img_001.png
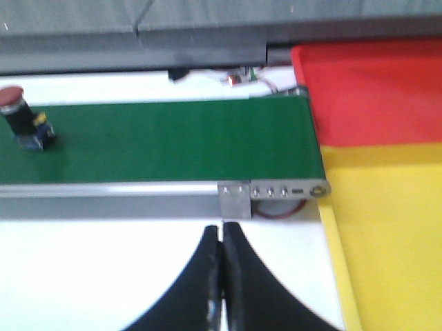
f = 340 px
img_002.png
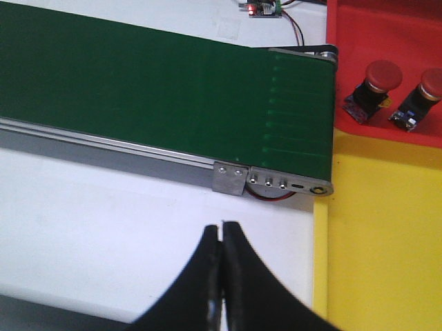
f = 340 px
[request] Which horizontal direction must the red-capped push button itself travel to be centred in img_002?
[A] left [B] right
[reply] [A]
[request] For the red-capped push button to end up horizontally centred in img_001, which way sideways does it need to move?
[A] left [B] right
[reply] [B]
